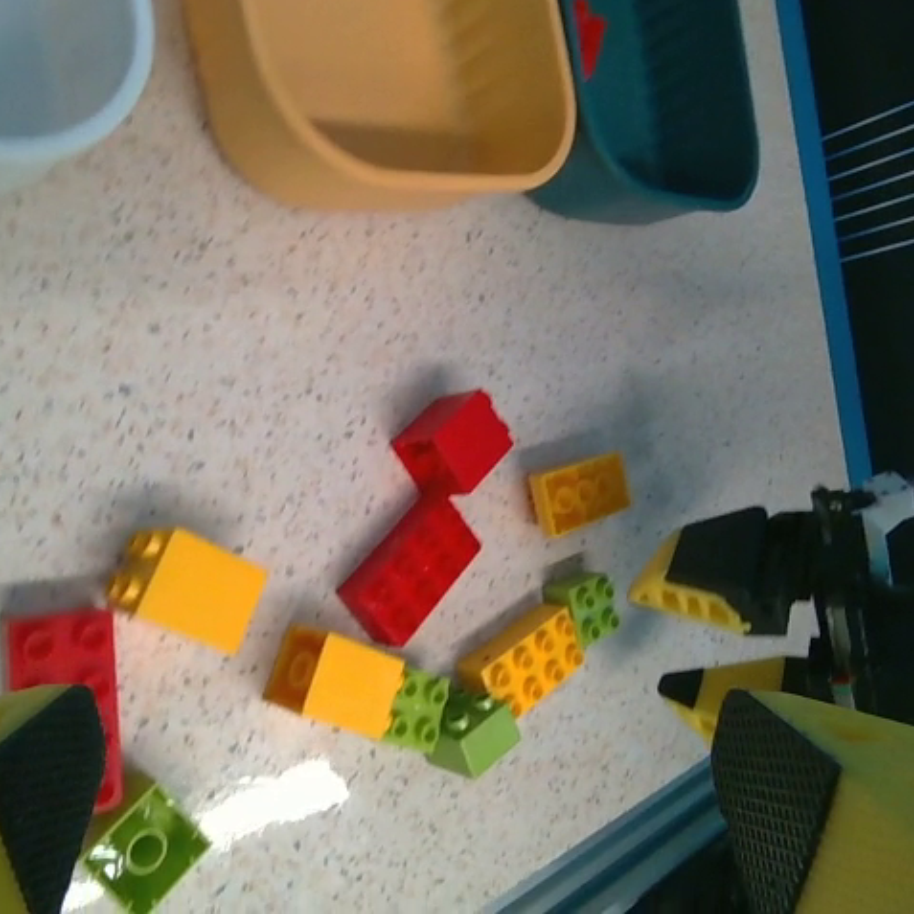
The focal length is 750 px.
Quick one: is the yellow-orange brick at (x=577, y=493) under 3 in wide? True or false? True
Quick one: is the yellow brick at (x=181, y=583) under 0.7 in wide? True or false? False
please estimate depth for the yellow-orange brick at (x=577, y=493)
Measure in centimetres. It's about 38.0 cm away.
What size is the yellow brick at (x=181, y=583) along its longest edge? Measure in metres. Maybe 0.047 m.
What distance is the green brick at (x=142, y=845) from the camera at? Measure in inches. Roughly 9.5 in.
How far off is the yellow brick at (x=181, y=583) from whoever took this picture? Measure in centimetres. 24.6 cm or so.
